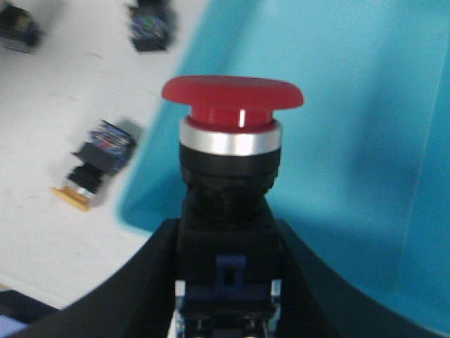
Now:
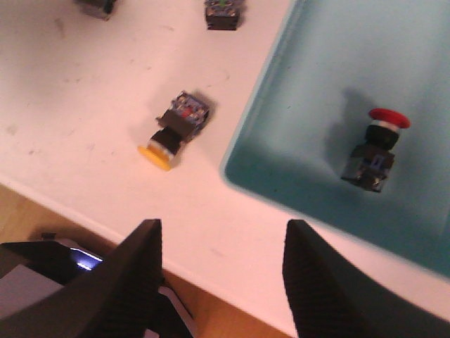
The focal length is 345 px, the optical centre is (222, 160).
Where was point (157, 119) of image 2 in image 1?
[75, 154]
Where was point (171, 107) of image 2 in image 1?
[89, 139]
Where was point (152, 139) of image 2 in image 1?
[67, 177]
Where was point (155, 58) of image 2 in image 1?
[79, 88]
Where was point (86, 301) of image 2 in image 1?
on the gripper
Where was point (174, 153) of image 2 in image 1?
[93, 191]
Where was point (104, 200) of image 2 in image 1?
[21, 250]
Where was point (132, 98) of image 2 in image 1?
[54, 132]
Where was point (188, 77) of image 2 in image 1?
[115, 105]
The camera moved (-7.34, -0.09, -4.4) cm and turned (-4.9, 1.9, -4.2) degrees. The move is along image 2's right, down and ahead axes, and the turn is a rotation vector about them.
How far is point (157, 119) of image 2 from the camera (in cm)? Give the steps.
Same point in image 1: (75, 154)
Lens distortion: small
Corrected for the turn = (75, 154) rotated by (4.9, -1.9, 4.2) degrees = (62, 113)
Parallax in x = 62 - 157 = -95 px
Pixels from centre = 62 - 222 = -160 px
Depth = (focal length * move right - pixels from centre * move ahead) / parallax = (345 * (-7.34) - (-160) * (-4.4)) / (-95) = (-2532.3 - 704) / (-95) = -3236.3 / (-95) = 34.1 cm
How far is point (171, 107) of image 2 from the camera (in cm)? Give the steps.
Same point in image 1: (89, 139)
Lens distortion: small
Corrected for the turn = (89, 139) rotated by (4.9, -1.9, 4.2) degrees = (77, 98)
Parallax in x = 77 - 171 = -94 px
Pixels from centre = 77 - 222 = -145 px
Depth = (focal length * move right - pixels from centre * move ahead) / parallax = (345 * (-7.34) - (-145) * (-4.4)) / (-94) = (-2532.3 - 638) / (-94) = -3170.3 / (-94) = 33.7 cm
